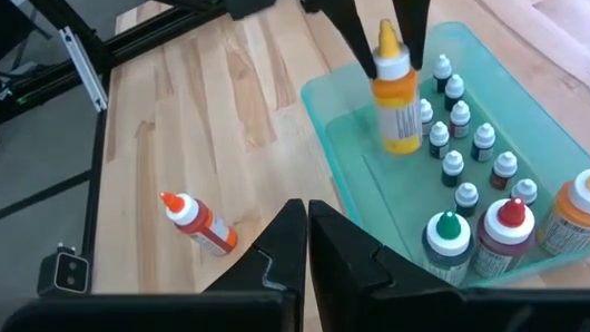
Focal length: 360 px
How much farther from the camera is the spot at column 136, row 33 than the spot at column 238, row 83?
5.6 in

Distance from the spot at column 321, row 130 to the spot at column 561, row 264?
9.7 in

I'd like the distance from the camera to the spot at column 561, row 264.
12.1 in

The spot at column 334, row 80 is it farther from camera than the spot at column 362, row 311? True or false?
true

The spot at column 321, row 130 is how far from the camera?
16.2 in

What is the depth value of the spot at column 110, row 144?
22.2 in

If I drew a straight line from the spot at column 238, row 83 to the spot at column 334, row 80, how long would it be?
7.4 in

